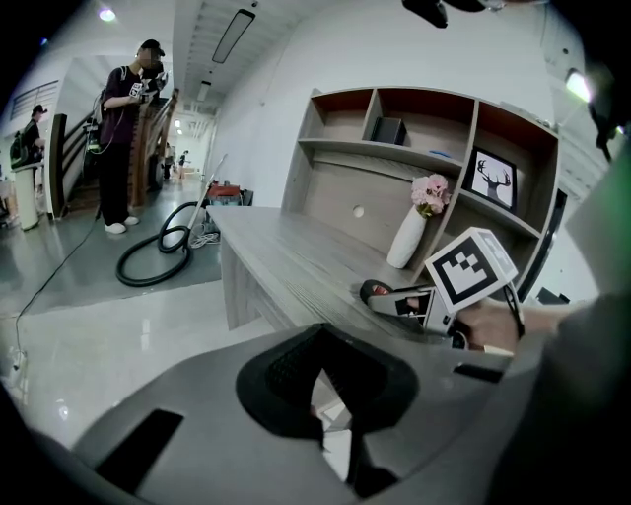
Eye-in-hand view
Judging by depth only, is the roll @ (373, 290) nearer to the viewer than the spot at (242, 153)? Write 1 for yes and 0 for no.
1
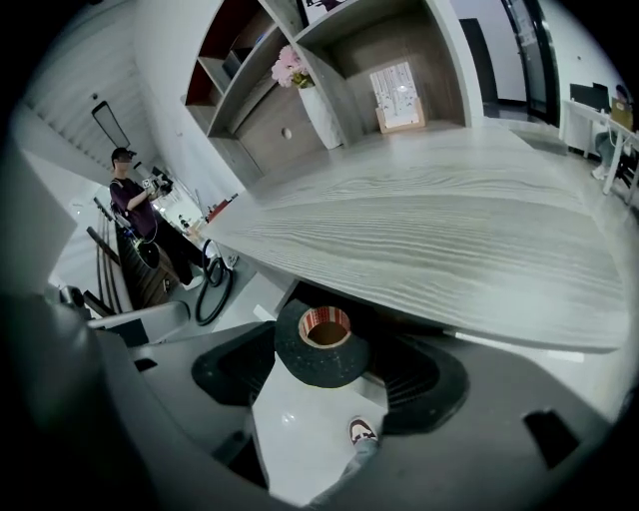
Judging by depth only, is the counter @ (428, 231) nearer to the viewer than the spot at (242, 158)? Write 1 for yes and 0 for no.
1
